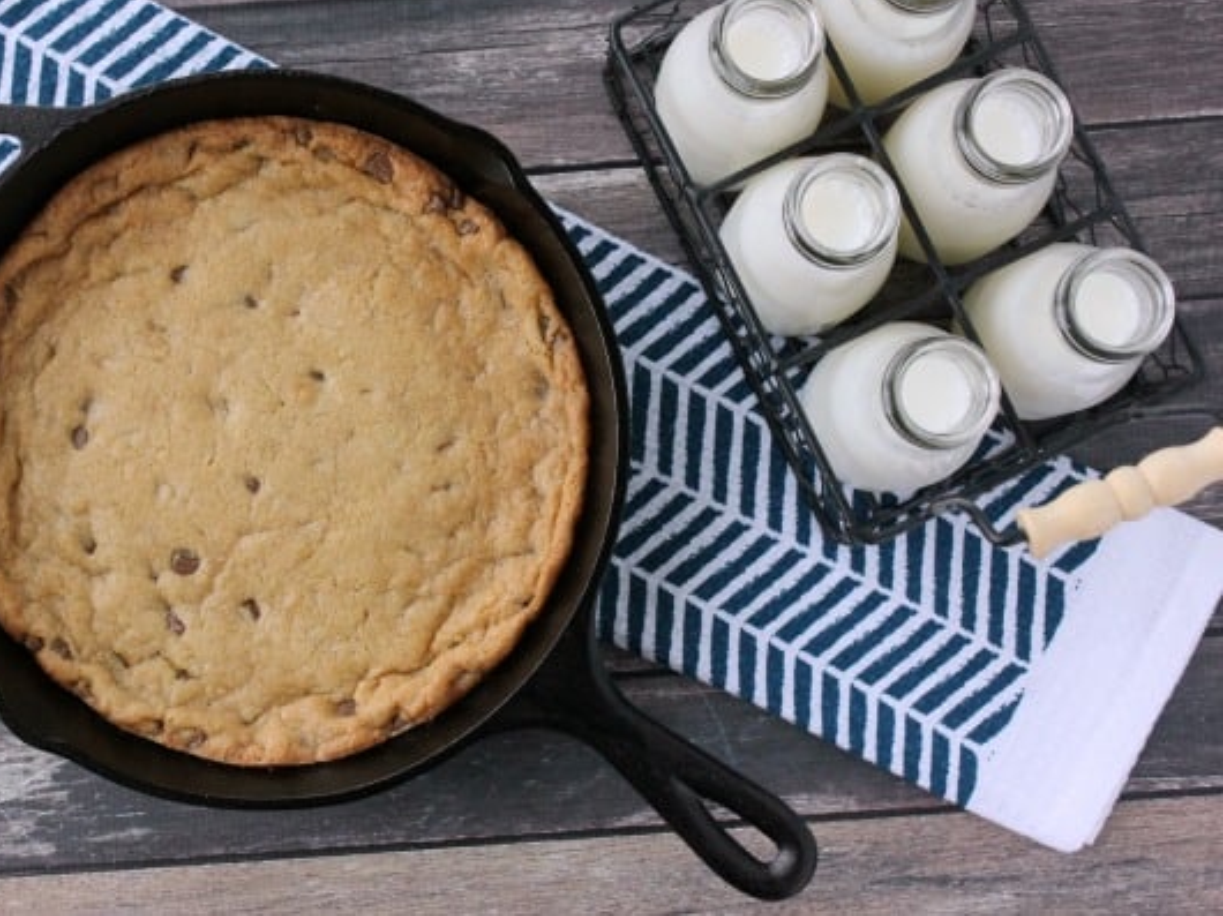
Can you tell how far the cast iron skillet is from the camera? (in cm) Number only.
76.3
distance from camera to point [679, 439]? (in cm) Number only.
84.6
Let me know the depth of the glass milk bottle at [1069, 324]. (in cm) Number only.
73.5
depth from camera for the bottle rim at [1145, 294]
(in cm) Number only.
73.8
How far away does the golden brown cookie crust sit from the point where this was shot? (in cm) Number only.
77.4
